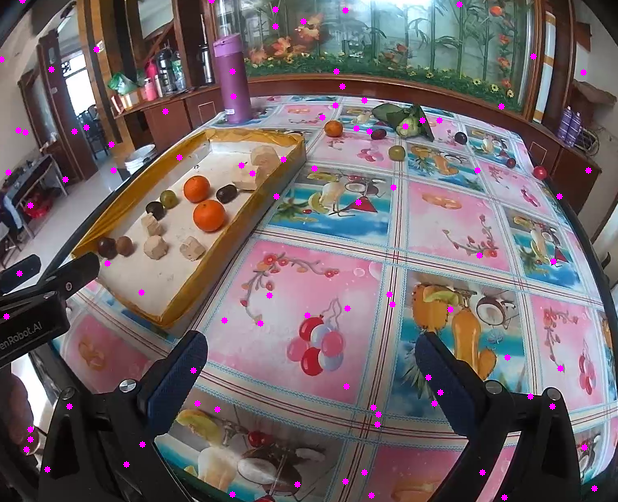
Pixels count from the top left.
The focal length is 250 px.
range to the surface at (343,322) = 7 inches
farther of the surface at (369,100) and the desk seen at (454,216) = the surface at (369,100)
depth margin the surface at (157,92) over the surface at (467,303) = 43 inches
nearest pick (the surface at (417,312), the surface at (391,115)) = the surface at (417,312)
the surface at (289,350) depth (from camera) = 7 inches
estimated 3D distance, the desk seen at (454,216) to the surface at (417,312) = 6 inches
